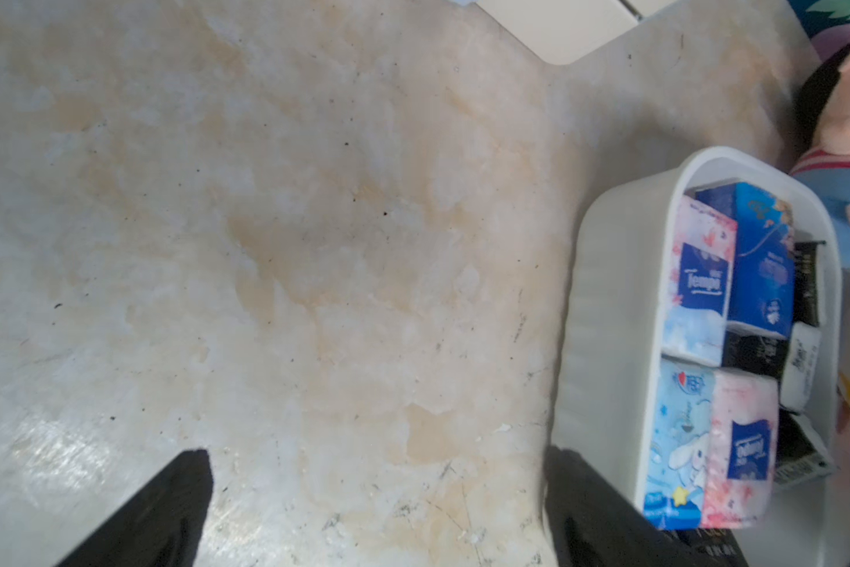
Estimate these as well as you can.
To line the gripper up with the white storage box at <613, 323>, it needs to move 11.3 cm to the right.
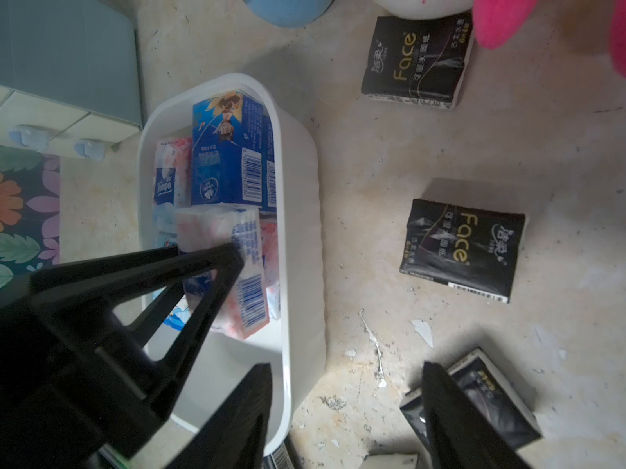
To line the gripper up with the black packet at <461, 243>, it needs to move 7.0 cm to the right.
